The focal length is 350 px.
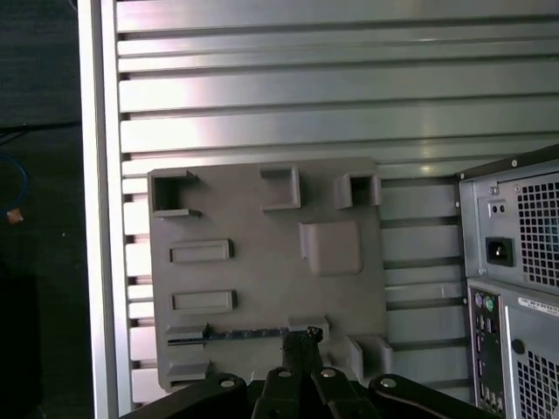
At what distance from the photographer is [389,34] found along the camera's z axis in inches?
13.45

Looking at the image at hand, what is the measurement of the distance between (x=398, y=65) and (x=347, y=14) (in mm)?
72

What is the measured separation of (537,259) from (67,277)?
1272mm

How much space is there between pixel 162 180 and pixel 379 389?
9.74 inches

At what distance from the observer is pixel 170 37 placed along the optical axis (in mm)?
338

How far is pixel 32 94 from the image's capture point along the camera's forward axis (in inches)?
46.16

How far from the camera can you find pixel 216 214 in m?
0.325

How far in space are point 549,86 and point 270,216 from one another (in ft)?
1.016

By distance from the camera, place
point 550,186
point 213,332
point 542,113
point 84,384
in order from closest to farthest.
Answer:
point 550,186, point 213,332, point 542,113, point 84,384

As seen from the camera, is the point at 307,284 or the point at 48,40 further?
the point at 48,40

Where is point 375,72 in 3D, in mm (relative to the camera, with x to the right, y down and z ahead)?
(96, -141, 340)

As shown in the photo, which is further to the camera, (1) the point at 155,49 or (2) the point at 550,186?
(1) the point at 155,49

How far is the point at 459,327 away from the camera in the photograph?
0.334 meters

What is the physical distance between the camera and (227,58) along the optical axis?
1.109ft

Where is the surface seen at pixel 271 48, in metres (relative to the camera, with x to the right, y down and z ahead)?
(-0.007, -0.163, 0.339)

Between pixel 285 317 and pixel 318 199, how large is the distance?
115mm

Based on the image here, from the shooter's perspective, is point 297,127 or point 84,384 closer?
point 297,127

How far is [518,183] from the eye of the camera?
0.271m

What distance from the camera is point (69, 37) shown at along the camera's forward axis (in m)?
1.176

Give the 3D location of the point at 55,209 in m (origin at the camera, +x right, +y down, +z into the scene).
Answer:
(-0.748, -0.014, 1.152)

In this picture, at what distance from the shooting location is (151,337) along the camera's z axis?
0.327m

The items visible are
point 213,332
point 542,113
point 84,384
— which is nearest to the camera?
point 213,332

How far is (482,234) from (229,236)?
0.236 m
